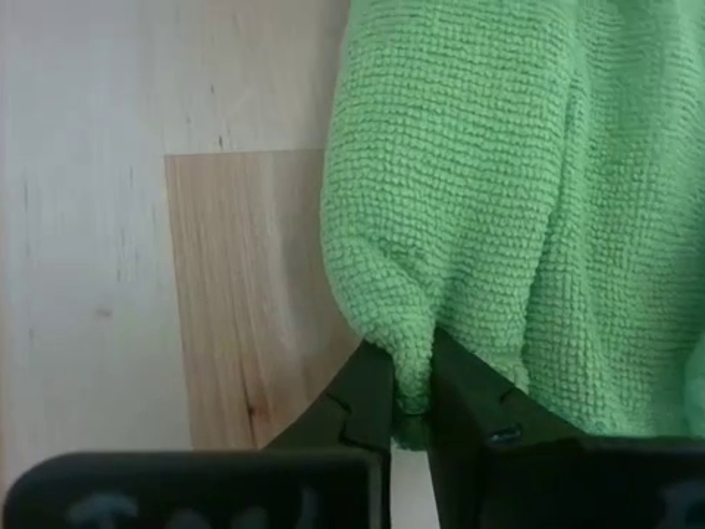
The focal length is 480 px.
Relative to the gripper's current aim, how far over and up or down is the green towel near (x=572, y=138)? In inches, please.
right 1.6, up 1.8
how far in front of the tool tip is the green towel near (x=572, y=138), along the approach
In inches, please.
0.8
